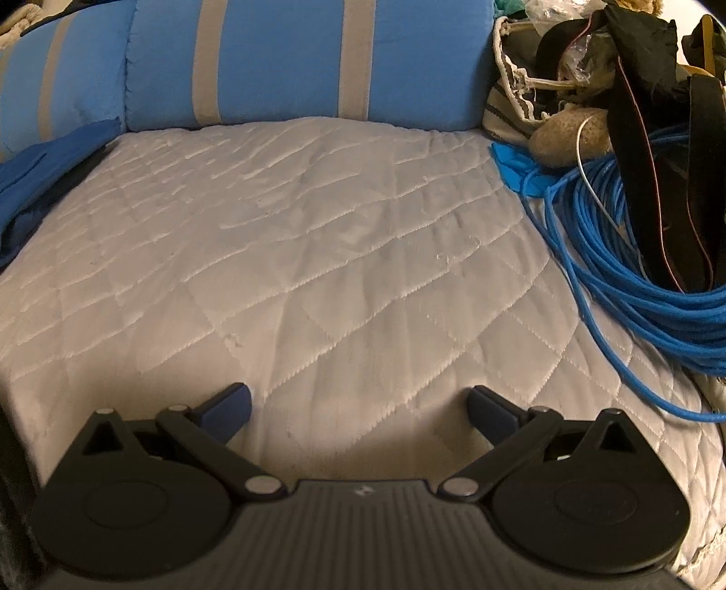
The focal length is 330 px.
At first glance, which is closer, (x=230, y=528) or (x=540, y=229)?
(x=230, y=528)

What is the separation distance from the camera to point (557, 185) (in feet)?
0.909

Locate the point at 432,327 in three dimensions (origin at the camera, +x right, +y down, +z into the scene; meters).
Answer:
(0.037, 0.010, 0.177)

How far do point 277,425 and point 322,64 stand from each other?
437mm

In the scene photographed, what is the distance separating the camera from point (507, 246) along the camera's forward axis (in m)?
0.238

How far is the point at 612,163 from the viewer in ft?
0.833

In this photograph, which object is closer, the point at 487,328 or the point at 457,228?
the point at 487,328

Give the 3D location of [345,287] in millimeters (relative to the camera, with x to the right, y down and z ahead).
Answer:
(-10, -12, 194)

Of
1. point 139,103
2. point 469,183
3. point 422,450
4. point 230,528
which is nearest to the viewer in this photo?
point 230,528

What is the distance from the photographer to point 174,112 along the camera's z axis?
1.307 feet

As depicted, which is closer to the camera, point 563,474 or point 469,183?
point 563,474

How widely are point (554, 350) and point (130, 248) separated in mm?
305

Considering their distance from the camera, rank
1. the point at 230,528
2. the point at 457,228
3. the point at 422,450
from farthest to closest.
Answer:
the point at 457,228 > the point at 422,450 > the point at 230,528

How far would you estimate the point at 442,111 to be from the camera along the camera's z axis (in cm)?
39.9

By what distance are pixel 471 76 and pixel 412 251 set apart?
0.332 metres

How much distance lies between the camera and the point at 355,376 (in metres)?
0.155

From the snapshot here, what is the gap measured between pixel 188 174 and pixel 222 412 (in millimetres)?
307

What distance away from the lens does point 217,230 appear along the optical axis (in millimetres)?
229

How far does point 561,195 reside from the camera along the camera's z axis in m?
0.291

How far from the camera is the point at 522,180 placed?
0.318m

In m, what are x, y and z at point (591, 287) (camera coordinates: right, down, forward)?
(0.171, -0.017, 0.211)

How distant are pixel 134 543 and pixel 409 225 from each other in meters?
0.241

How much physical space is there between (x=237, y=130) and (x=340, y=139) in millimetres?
174
